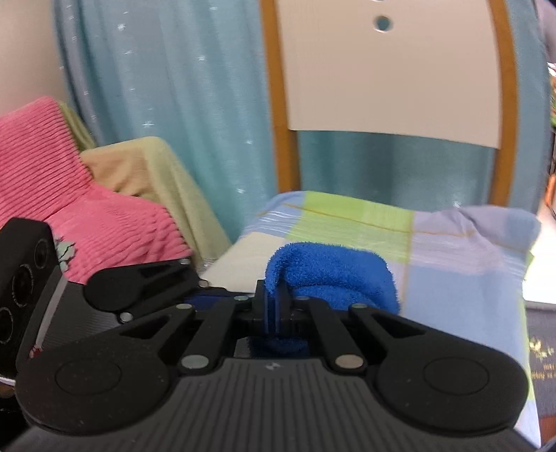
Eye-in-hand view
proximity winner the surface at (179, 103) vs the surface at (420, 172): The surface at (420, 172)
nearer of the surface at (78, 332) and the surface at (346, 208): The surface at (78, 332)
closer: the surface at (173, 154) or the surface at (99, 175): The surface at (173, 154)
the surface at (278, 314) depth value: 0.100 metres
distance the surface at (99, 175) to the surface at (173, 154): 0.446 metres
